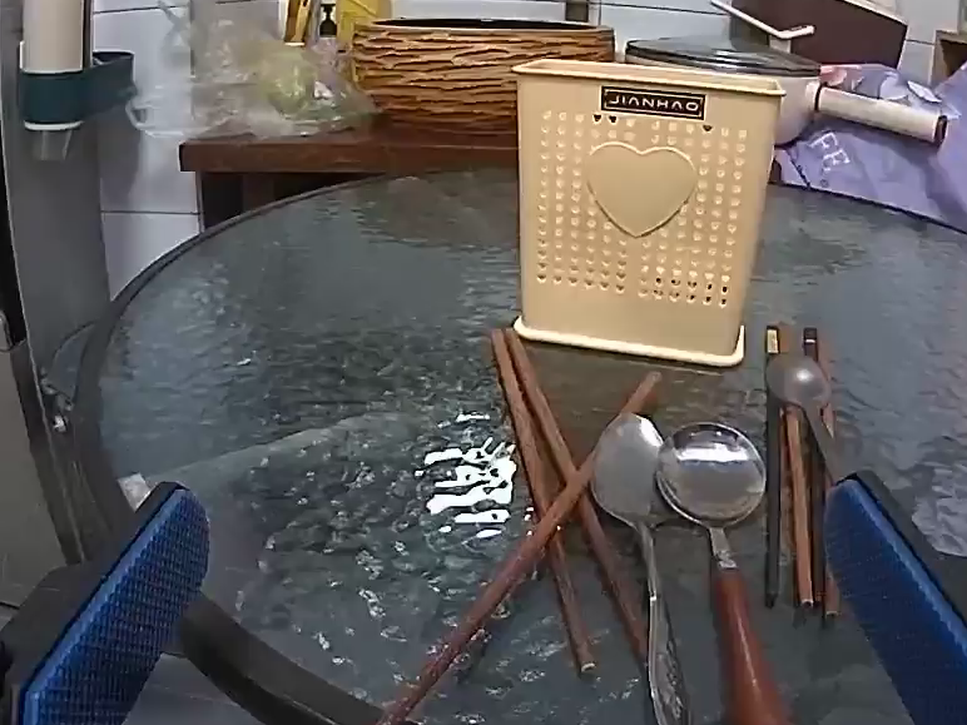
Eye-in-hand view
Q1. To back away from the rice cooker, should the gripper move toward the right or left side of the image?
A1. Left.

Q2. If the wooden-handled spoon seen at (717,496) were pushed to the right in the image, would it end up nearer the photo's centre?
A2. No.

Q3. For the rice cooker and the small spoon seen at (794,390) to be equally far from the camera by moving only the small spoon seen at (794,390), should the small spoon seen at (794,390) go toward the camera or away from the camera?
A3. Away from the camera.

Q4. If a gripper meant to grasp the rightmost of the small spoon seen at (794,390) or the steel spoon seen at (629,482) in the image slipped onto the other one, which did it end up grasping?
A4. The steel spoon.

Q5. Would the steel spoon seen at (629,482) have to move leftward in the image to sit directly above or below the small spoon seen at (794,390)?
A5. No.

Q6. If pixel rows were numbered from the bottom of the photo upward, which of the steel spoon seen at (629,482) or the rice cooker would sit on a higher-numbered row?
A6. The rice cooker.

